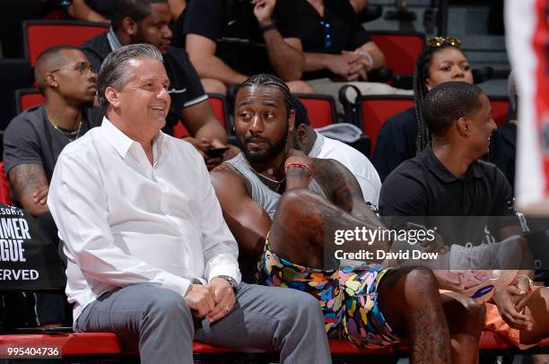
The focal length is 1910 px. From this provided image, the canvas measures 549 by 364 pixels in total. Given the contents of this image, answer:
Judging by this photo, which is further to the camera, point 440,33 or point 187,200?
point 440,33

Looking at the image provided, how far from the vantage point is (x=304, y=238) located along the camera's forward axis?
20.1ft

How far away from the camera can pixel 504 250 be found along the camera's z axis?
256 inches

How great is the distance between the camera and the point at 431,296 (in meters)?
5.75

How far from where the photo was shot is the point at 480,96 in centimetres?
721

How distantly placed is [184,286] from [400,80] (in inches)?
195

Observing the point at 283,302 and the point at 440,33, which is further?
the point at 440,33

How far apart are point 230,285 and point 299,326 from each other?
0.32 meters

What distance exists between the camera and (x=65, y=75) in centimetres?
795

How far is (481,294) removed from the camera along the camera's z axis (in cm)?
647

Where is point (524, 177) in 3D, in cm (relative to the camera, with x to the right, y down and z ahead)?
(36, -1, 279)

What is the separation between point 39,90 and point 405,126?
1630 mm

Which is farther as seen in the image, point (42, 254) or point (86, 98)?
point (86, 98)

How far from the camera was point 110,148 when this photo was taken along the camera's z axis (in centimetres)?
610

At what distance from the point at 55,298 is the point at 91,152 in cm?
80

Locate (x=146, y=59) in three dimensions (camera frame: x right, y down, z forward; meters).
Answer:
(-0.42, -0.40, 6.31)

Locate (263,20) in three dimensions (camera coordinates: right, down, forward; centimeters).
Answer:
(-6, -83, 980)

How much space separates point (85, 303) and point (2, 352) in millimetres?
332

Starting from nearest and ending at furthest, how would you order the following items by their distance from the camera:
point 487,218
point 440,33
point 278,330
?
point 278,330
point 487,218
point 440,33

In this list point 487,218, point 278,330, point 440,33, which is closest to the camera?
point 278,330

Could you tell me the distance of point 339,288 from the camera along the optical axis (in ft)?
20.6

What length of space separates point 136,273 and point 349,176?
51.5 inches

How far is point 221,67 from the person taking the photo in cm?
970
